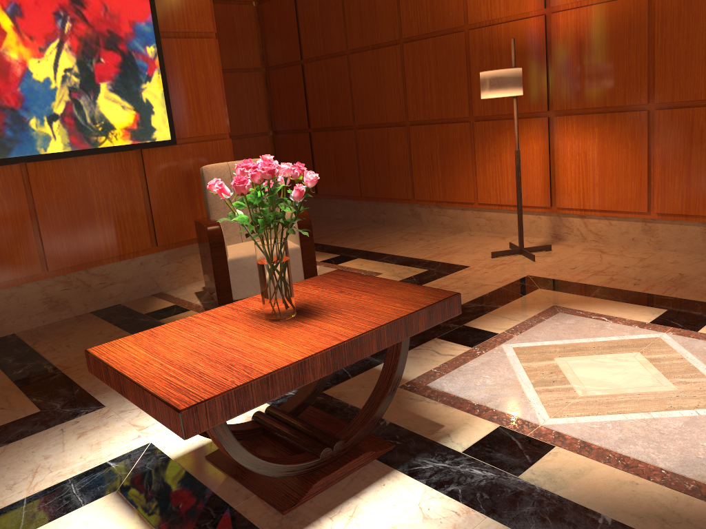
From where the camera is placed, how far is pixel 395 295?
2.37 meters

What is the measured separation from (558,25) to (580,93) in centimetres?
57

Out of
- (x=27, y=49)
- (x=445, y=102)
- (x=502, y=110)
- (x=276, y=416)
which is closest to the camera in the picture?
(x=276, y=416)

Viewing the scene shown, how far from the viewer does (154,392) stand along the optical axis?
1.71 m

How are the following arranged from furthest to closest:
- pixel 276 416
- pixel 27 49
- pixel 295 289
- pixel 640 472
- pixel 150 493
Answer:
pixel 27 49 > pixel 295 289 > pixel 276 416 > pixel 150 493 > pixel 640 472

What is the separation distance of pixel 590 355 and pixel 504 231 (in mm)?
2805

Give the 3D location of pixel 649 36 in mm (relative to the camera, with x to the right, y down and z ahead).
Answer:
(2100, -1447, 4332)

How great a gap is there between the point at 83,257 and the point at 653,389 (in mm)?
3698

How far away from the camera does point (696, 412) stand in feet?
7.65

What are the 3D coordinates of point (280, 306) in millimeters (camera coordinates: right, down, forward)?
(-258, 237, 2189)

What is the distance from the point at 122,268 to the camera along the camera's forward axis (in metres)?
4.60

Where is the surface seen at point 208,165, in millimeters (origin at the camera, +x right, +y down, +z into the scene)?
(-1064, -549, 4500)

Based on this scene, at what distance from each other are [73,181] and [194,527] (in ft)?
9.99

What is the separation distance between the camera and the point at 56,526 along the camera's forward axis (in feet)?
6.65

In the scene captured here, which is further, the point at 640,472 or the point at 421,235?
the point at 421,235

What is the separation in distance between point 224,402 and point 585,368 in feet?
5.95

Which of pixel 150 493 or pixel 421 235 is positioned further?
pixel 421 235

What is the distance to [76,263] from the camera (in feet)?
14.2

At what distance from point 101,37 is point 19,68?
23.4 inches

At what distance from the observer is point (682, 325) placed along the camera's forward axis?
3166mm

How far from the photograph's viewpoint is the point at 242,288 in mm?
4215

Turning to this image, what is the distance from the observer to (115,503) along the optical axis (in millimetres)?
2121
